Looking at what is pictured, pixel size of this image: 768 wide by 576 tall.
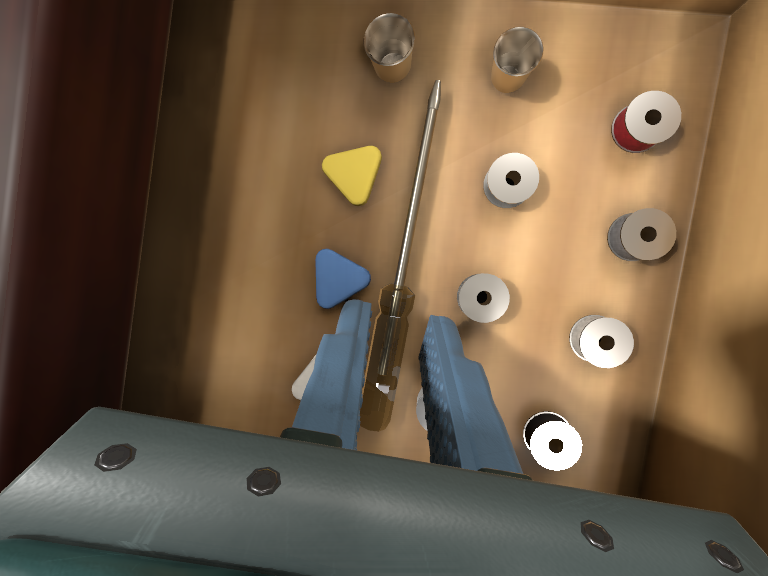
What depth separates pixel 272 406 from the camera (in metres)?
0.179

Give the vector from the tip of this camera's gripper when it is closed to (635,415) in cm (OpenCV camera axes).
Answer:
(10.3, 3.8, 1.0)

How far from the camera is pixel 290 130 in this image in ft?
0.574

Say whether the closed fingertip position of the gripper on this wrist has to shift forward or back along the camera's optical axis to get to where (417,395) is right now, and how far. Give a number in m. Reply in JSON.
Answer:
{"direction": "forward", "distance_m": 0.020}

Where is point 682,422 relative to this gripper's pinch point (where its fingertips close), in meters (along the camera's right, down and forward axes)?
(0.109, 0.035, -0.007)

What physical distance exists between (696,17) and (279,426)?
0.252 meters

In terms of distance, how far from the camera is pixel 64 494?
0.155ft

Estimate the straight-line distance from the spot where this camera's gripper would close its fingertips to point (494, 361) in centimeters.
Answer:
5.0

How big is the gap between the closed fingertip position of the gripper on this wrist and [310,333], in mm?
46

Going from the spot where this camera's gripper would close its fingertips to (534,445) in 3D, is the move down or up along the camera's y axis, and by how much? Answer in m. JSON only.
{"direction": "down", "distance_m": 0.048}

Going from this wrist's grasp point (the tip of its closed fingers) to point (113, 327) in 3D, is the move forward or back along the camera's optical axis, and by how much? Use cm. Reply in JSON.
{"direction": "back", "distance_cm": 5.9}

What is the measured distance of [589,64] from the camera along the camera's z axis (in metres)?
0.160

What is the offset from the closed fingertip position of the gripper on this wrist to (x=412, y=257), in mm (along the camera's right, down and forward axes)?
(8, -31, 19)

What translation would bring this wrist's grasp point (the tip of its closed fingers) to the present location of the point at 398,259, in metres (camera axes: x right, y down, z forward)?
(0.001, -0.029, 0.011)

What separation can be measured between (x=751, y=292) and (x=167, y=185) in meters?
0.237

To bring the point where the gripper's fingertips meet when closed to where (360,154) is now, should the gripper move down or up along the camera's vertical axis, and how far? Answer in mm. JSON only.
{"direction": "up", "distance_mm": 76}

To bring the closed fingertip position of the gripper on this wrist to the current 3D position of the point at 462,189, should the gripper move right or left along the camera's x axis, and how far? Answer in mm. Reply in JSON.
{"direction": "right", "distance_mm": 30}

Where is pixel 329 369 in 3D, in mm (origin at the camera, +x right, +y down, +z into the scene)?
(-15, 22, 102)

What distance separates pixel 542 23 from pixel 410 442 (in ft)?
0.630

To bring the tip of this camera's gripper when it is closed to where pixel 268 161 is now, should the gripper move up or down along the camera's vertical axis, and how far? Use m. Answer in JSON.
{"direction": "up", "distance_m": 0.076}
